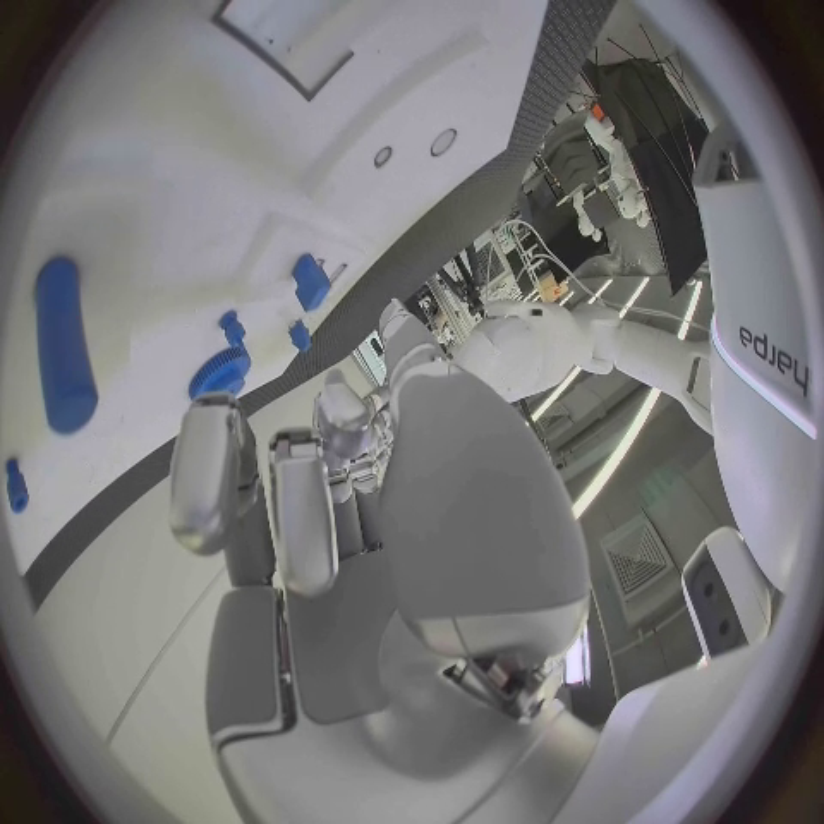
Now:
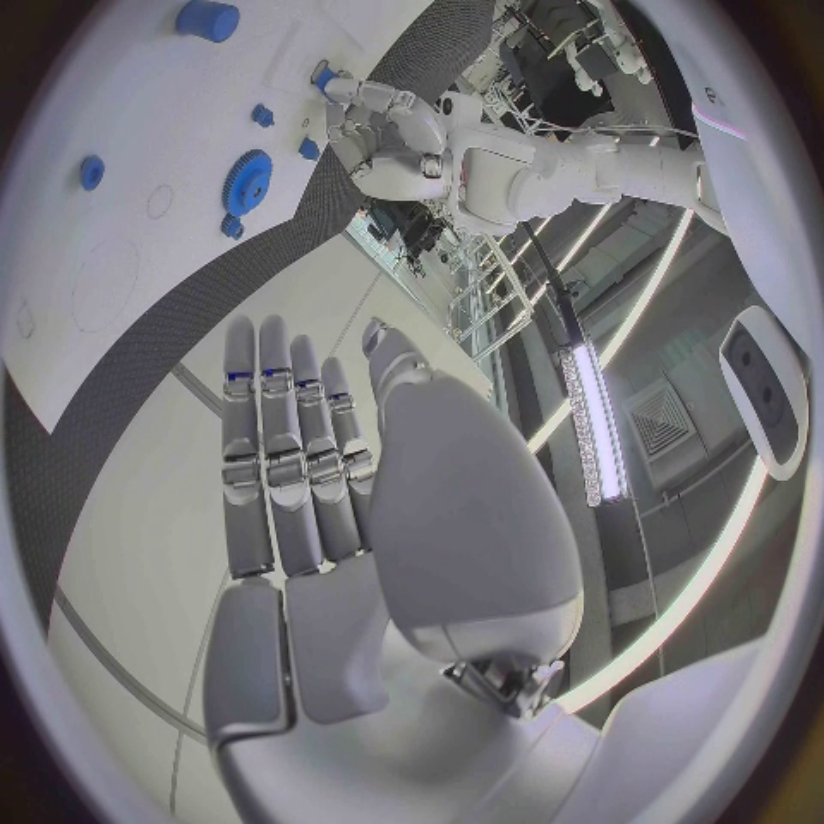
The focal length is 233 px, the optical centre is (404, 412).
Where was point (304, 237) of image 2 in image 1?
[293, 381]
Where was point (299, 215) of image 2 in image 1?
[287, 372]
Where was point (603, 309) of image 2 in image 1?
[585, 445]
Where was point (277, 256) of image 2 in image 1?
[260, 402]
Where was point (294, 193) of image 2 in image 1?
[280, 362]
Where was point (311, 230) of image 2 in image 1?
[301, 375]
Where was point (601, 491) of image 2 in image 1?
[565, 676]
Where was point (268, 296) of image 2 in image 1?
hidden
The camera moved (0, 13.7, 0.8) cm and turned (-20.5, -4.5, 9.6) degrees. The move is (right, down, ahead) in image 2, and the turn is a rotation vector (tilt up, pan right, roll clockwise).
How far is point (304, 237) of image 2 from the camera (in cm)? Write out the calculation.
Same point in image 1: (293, 381)
Lens distortion: too large to triangulate
Depth by eye ≈ 45.3 cm
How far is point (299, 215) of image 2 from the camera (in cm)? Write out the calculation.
Same point in image 1: (287, 372)
Lens distortion: too large to triangulate
Depth by eye ≈ 34.9 cm
